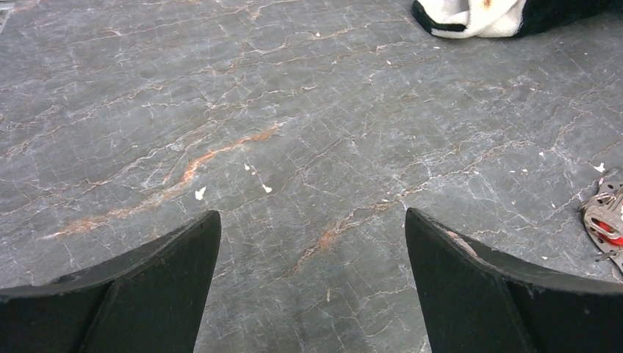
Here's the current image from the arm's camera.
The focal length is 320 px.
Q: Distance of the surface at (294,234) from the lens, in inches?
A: Around 8.4 inches
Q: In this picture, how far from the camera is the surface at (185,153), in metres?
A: Around 0.243 metres
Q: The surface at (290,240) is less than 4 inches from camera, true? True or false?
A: False
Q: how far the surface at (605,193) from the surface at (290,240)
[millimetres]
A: Around 240 millimetres
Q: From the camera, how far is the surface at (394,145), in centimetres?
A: Around 25.6 centimetres
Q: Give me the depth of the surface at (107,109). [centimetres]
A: Around 26.1 centimetres
